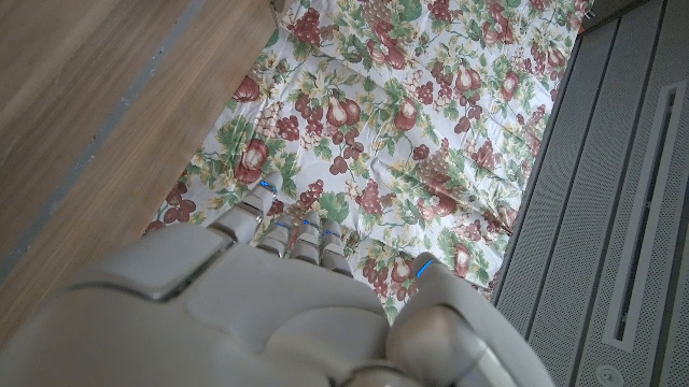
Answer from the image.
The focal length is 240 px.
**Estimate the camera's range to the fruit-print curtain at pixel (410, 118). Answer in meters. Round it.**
0.63 m.

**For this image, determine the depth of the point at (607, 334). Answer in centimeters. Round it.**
95 cm.

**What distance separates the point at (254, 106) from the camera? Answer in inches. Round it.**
21 in.

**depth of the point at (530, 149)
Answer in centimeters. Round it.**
78 cm.

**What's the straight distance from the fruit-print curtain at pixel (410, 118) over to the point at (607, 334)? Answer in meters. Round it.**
1.16 m.

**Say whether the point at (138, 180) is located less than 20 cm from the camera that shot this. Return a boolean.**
False

